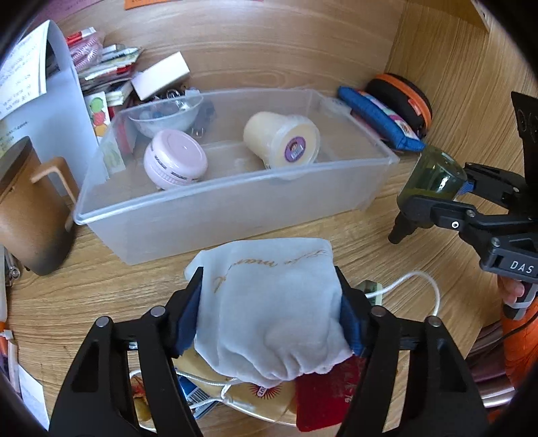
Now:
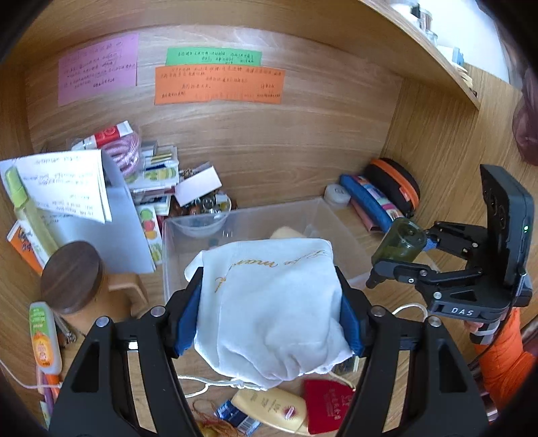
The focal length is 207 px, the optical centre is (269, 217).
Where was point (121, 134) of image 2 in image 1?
[83, 36]
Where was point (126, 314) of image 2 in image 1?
[57, 225]
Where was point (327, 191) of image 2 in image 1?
[323, 102]
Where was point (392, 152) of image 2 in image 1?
[397, 70]
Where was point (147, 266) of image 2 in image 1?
[98, 175]
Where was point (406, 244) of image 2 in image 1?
moved
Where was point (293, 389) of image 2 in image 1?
hidden
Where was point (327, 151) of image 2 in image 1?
[321, 57]
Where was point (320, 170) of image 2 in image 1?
[314, 78]
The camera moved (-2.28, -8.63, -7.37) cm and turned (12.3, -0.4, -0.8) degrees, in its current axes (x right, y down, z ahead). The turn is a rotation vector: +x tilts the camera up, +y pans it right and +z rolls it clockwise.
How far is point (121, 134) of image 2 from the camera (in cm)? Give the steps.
Match in image 1: (83, 36)
Lens distortion: too large to triangulate
Depth by eye ≈ 20.3 cm
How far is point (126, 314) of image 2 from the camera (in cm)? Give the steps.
Match in image 1: (57, 225)
Lens distortion: too large to triangulate
Depth by eye ≈ 18.2 cm
